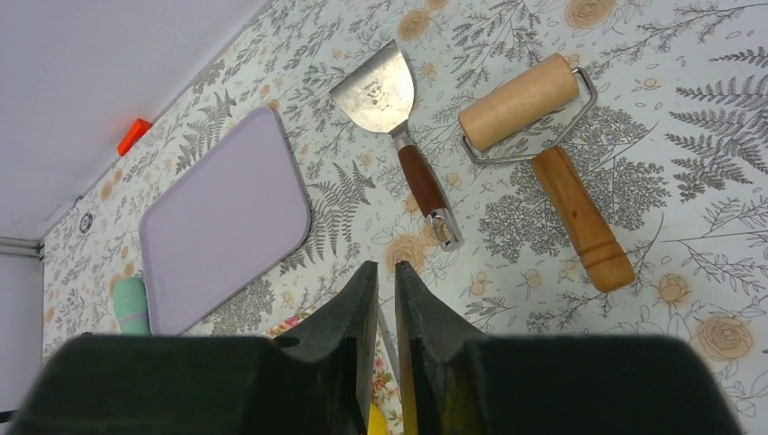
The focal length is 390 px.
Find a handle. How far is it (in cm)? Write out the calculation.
Location: (599, 248)
Endpoints: (545, 150), (619, 287)
Span in pixels = sqrt((619 - 545)^2 + (287 - 150)^2) = 156 px
Actual span ≈ 11.4 cm
Depth = focal length * actual span / span in pixels = 390 * 11.4 / 156 = 28.5 cm
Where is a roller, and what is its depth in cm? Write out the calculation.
Location: (545, 86)
Endpoints: (508, 82), (631, 282)
Span in pixels = sqrt((631 - 508)^2 + (282 - 82)^2) = 235 px
Actual span ≈ 18.0 cm
Depth = focal length * actual span / span in pixels = 390 * 18.0 / 235 = 29.9 cm
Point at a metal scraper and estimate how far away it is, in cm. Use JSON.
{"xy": [371, 94], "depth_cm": 42.2}
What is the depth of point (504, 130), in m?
0.33
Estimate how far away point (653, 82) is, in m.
0.30
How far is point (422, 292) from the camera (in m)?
0.11
